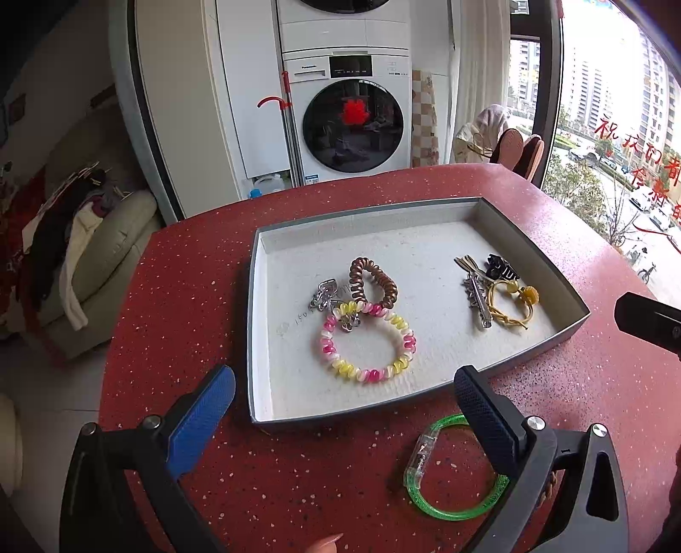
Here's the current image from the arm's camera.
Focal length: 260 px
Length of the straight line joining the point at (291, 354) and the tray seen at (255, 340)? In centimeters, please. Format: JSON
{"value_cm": 3}

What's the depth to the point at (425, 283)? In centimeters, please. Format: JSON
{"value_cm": 24}

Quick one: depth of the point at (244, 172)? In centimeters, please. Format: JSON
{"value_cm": 112}

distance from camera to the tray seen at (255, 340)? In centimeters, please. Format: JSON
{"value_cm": 18}

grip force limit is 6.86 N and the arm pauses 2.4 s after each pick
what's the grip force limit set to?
6.86 N

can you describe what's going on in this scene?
two dark gripper fingers reach in over a speckled red table, where a shallow white tray holds a beaded bracelet, a brown coil hair tie and a few other small accessories. a green bangle sits on the table outside the tray. behind it there's a white front-loading washer or dryer, a couch piled with clothes and a window looking out on tall buildings.

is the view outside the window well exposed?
no, it's bright and partly washed out

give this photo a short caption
robot grippers at a table of hair accessories

